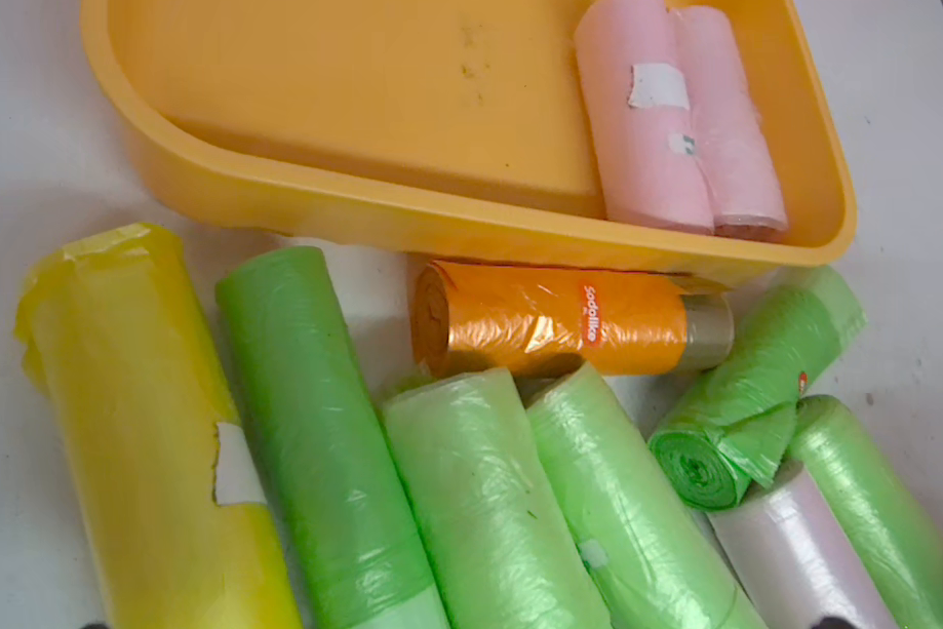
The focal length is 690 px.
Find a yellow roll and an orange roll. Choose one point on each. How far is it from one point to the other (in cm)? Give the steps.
Yellow roll: pixel (112, 330), depth: about 20.5 cm
Orange roll: pixel (536, 322), depth: about 27.7 cm
Offset across the image: about 13.5 cm
Depth offset = 27.7 - 20.5 = 7.2 cm
Distance = sqrt(offset across the image^2 + depth offset^2) = sqrt(13.5^2 + 7.2^2) = 15.3 cm
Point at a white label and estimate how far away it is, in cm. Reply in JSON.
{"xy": [235, 480], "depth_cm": 20.6}
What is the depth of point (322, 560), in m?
0.219
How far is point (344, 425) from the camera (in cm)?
23.0
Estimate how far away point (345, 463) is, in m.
0.226
